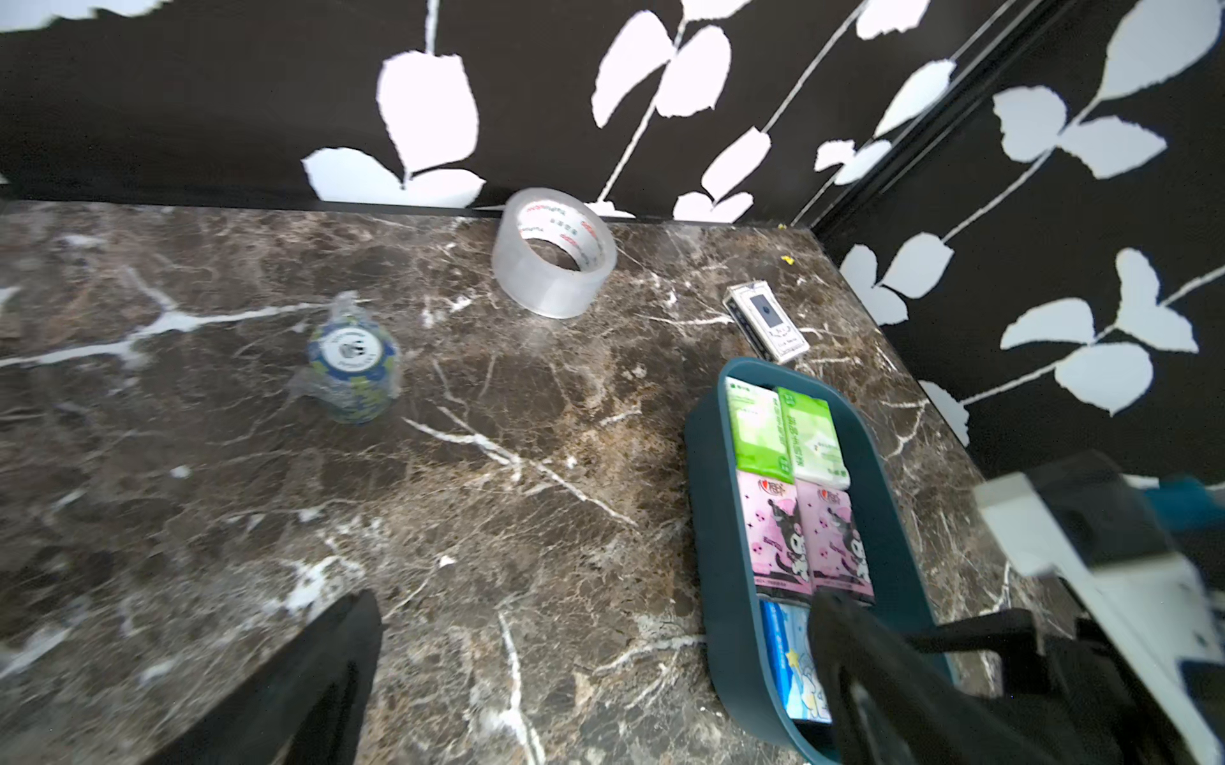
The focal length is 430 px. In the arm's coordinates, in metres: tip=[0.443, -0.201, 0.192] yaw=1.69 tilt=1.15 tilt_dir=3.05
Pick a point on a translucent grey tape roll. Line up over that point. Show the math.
Translucent grey tape roll: pixel (546, 213)
Going straight down, the gripper lands at: (461, 669)
Error right in the picture: about 0.009 m
Error up in the picture: about 0.317 m
Picture right, in the arm's axes = (cos(yaw), sin(yaw)) = (cos(1.69), sin(1.69)) = (-0.119, 0.993)
Picture up, in the arm's axes = (-sin(yaw), cos(yaw)) = (-0.993, -0.119)
Move = error right * picture right + error up * picture up = 0.009 * (-0.119, 0.993) + 0.317 * (-0.993, -0.119) = (-0.316, -0.029) m
Goal = tip + move = (0.443, -0.201) + (-0.316, -0.029) = (0.127, -0.230) m
Length of the move = sqrt((-0.316)^2 + (-0.029)^2) = 0.317 m
Lined up already (within 0.02 m)? 0.317 >= 0.02, so no
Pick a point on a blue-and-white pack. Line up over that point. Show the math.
Blue-and-white pack: pixel (793, 667)
Going straight down, the gripper lands at: (461, 669)
Error right in the picture: about 0.171 m
Error up in the picture: about 0.001 m
Picture right, in the arm's axes = (cos(yaw), sin(yaw)) = (cos(1.69), sin(1.69)) = (-0.119, 0.993)
Picture up, in the arm's axes = (-sin(yaw), cos(yaw)) = (-0.993, -0.119)
Move = error right * picture right + error up * picture up = 0.171 * (-0.119, 0.993) + 0.001 * (-0.993, -0.119) = (-0.021, 0.170) m
Goal = tip + move = (0.443, -0.201) + (-0.021, 0.170) = (0.422, -0.031) m
Length of the move = sqrt((-0.021)^2 + 0.170^2) = 0.171 m
Lined up already (within 0.02 m)? 0.171 >= 0.02, so no
